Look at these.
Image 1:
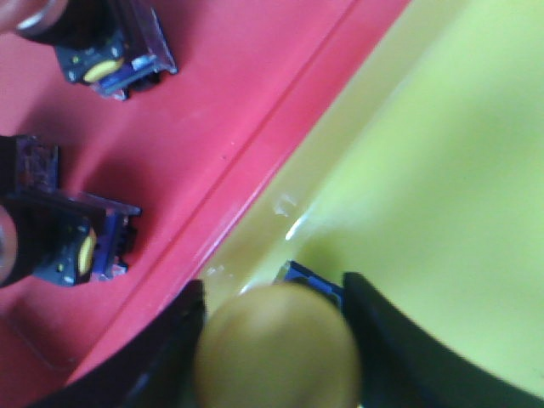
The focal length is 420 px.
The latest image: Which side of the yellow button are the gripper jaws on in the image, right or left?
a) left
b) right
b) right
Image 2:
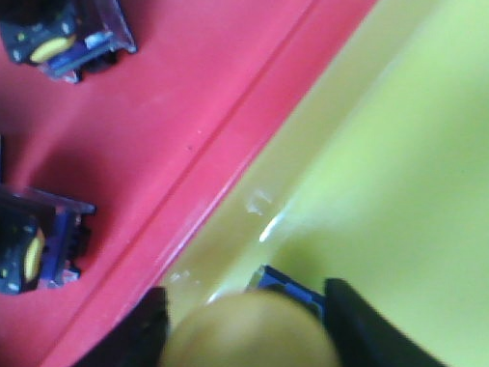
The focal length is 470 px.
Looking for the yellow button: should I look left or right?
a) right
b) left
b) left
